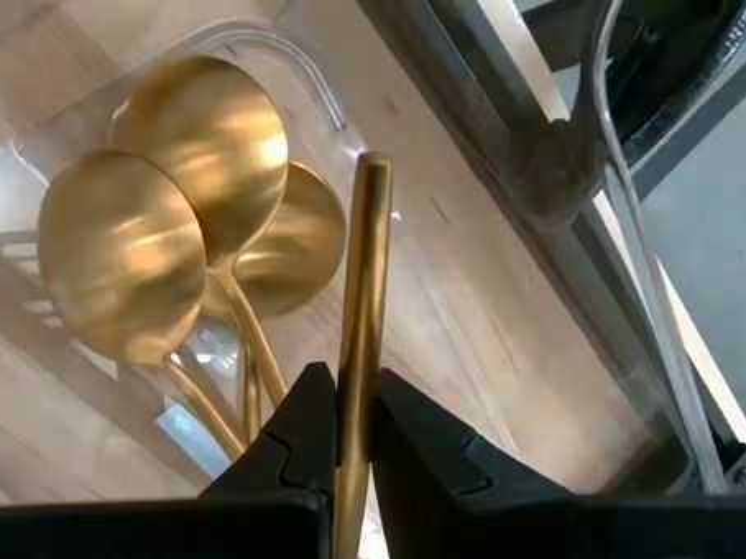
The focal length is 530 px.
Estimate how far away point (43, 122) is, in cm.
13.8
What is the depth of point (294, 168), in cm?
14.3
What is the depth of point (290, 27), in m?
0.151
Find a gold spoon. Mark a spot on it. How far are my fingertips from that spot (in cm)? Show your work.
Where the fingertips would meet: at (364, 384), depth ≈ 10.9 cm
Gold spoon: at (122, 240), depth ≈ 12.3 cm
Ahead = object depth − fingertip depth = 12.3 − 10.9 = 1.4 cm
Right of the fingertips ≈ -5.5 cm
Down from the fingertips ≈ -3.1 cm
Total distance = √(ahead² + right² + down²) = √(1.4² + (-5.5)² + (-3.1)²) = 6.5 cm
